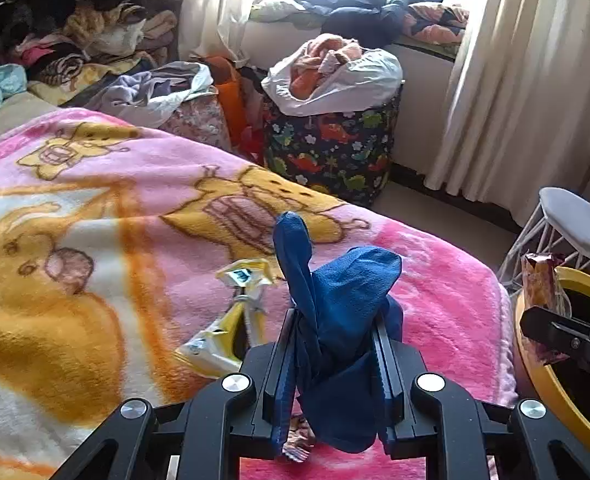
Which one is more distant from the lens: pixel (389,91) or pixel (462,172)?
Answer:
Pixel (462,172).
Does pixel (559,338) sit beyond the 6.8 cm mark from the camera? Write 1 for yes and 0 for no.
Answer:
1
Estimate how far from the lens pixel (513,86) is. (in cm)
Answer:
97 cm.
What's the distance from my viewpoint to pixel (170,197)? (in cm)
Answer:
37 cm.
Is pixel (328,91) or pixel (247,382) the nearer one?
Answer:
Pixel (247,382).
